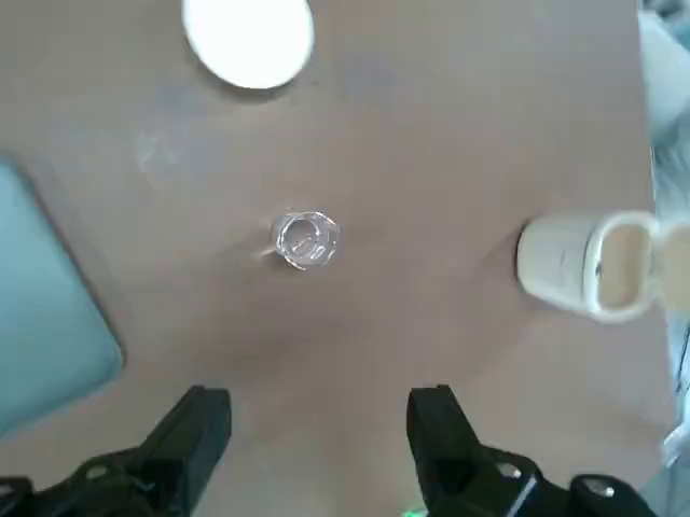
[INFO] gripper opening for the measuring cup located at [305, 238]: 7.7 centimetres.
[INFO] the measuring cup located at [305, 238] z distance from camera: 49.7 centimetres.
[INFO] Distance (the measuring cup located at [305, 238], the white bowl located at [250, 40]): 21.7 centimetres.
